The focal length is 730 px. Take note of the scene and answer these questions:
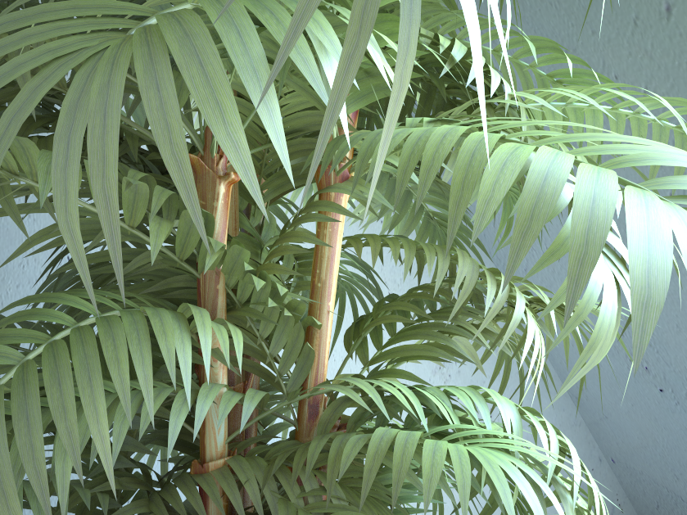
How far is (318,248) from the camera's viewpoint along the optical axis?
65cm

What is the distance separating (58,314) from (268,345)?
0.74 ft

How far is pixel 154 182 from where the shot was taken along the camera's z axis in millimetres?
538

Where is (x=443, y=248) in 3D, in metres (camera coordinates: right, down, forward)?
(0.10, -0.01, 0.70)

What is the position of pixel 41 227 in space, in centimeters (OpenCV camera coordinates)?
(-65, -7, 158)

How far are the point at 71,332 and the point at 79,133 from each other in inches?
9.9

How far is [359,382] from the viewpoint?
595mm

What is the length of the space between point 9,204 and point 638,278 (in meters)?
0.42

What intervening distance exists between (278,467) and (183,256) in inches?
7.2

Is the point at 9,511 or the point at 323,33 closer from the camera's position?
the point at 323,33

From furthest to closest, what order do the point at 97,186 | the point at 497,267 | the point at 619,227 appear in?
1. the point at 497,267
2. the point at 619,227
3. the point at 97,186

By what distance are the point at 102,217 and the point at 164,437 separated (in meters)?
0.59

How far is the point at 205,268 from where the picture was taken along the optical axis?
1.71 ft

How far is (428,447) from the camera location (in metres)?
0.49

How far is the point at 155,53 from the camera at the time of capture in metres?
0.27

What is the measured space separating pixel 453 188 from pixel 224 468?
366mm

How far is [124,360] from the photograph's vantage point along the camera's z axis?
0.45 metres

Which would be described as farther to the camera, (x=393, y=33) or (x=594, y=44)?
(x=594, y=44)

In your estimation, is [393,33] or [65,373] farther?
[393,33]

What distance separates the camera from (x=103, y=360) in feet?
2.07

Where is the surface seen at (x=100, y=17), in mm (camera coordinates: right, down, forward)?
(-98, -97, 294)

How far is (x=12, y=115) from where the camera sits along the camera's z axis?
0.26 meters

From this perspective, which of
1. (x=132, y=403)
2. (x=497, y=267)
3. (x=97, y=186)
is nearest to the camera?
(x=97, y=186)
